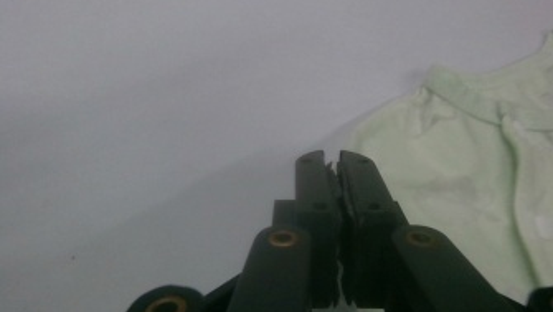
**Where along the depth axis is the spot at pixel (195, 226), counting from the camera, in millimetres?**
117 mm

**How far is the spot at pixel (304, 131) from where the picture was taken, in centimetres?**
14.3 cm

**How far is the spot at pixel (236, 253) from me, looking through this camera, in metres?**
0.114 m

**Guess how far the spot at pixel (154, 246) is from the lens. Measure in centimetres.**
11.2 cm

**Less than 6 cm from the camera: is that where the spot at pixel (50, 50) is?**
no

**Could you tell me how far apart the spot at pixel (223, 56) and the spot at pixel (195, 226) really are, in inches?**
3.1 in

